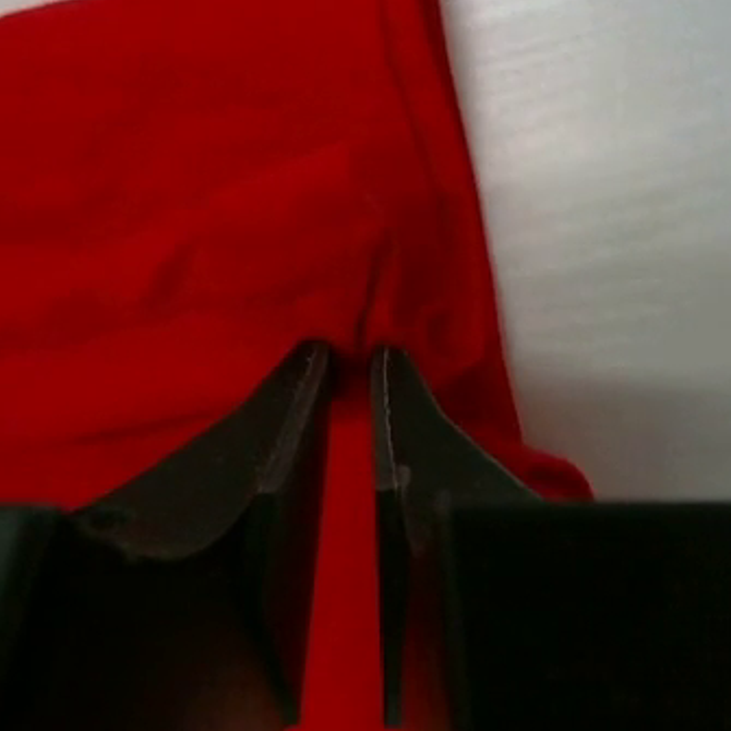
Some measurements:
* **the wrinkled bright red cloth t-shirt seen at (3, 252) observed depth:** 19.1 cm
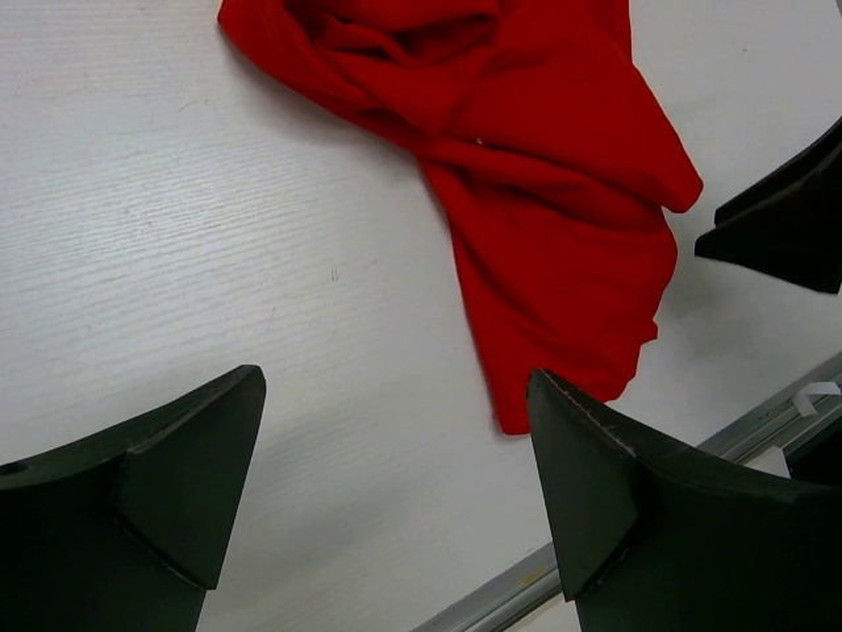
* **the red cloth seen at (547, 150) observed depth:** 31.1 cm
